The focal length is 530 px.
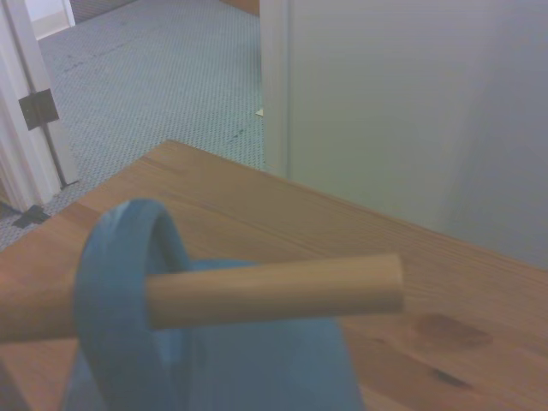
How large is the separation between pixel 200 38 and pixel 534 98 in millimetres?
2340

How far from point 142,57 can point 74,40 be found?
454 millimetres

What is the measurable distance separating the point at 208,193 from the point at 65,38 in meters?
2.60

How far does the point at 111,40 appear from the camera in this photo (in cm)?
270.5

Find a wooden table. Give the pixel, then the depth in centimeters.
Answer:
(445, 282), 40.8 centimeters

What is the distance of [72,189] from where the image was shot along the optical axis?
1749 millimetres

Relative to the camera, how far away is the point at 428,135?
2.259ft

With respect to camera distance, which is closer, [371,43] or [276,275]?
[276,275]

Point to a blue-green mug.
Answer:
[223, 342]

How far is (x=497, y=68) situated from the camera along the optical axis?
597 millimetres

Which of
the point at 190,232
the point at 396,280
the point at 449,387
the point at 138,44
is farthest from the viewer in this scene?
the point at 138,44

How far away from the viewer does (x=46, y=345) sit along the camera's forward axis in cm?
36.8

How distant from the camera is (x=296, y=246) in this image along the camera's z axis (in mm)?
442

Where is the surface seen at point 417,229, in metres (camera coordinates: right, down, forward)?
(0.125, 0.019, 0.455)

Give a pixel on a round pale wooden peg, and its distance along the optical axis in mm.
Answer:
[274,289], 89 mm

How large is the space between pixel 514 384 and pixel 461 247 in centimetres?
12.8

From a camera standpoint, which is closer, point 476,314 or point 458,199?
point 476,314

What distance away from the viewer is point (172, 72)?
2.40 m

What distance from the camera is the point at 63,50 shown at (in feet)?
8.61

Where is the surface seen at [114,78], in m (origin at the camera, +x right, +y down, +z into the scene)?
(-0.705, -0.580, 2.363)
